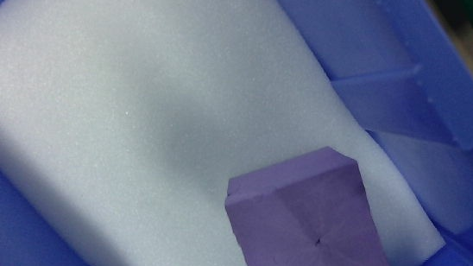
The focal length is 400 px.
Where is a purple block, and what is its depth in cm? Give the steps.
Location: (311, 236)
Endpoints: (245, 258), (370, 213)
Span in pixels = sqrt((370 - 245)^2 + (258 - 213)^2) = 133 px
Physical span: about 5.7 cm
Depth = focal length * physical span / span in pixels = 400 * 5.7 / 133 = 17.1 cm
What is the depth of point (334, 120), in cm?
22.3
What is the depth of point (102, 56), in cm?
20.9
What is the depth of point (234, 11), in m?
0.21
